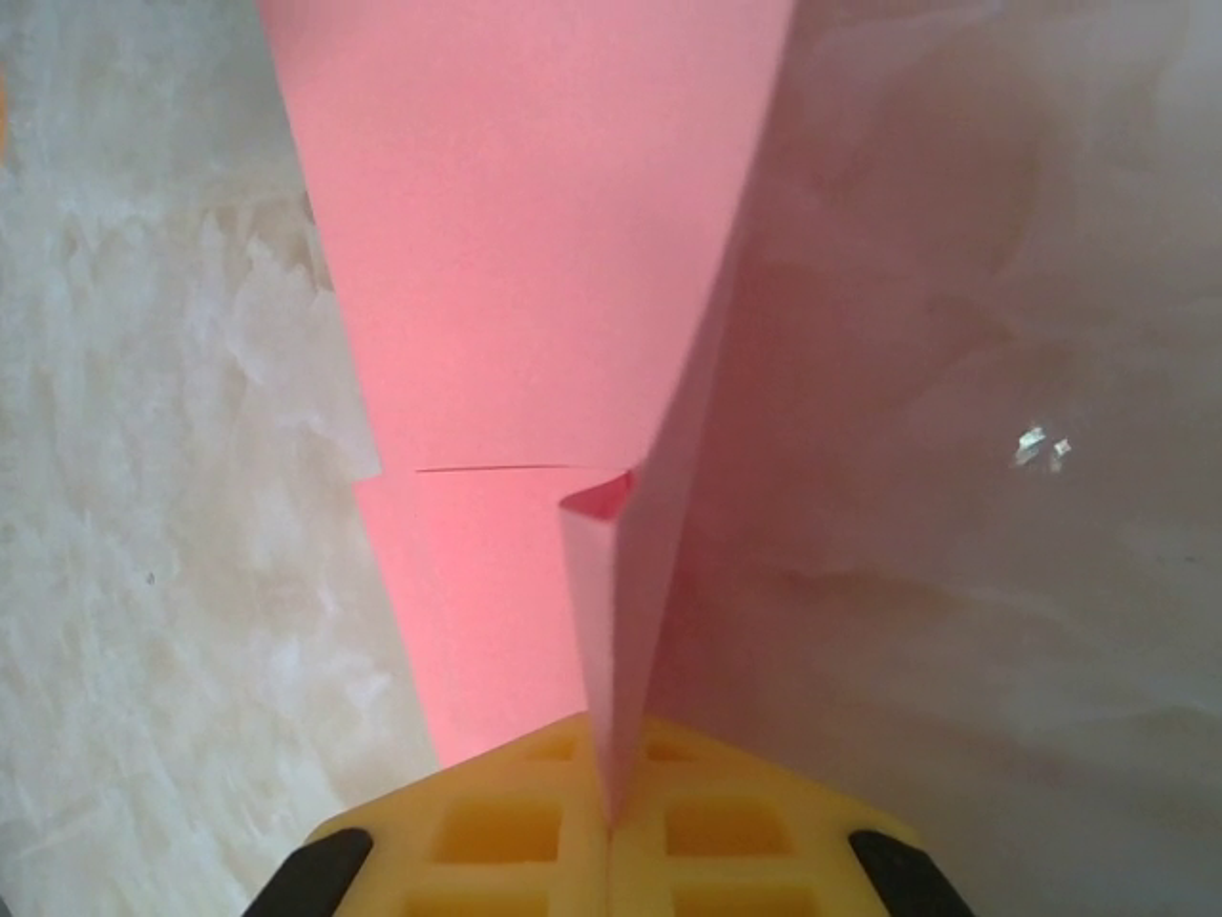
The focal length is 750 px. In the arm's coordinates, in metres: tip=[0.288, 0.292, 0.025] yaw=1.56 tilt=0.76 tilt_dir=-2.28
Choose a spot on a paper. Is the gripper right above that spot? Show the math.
Paper: at (537, 230)
Spot straight below the gripper: (680, 717)
Offset right in the picture ≈ -0.024 m
Offset up in the picture ≈ 0.073 m
Picture right, in the arm's axes = (cos(yaw), sin(yaw)) = (cos(1.56), sin(1.56)) = (0.011, 1.000)
Picture up, in the arm's axes = (-sin(yaw), cos(yaw)) = (-1.000, 0.011)
Move = offset right * picture right + offset up * picture up = -0.024 * (0.011, 1.000) + 0.073 * (-1.000, 0.011) = (-0.073, -0.023) m
Goal = tip + move = (0.288, 0.292) + (-0.073, -0.023) = (0.215, 0.269) m
Distance to move = sqrt((-0.073)^2 + (-0.023)^2) = 0.077 m
Lined up (within 0.02 m)? 0.077 >= 0.02, so no
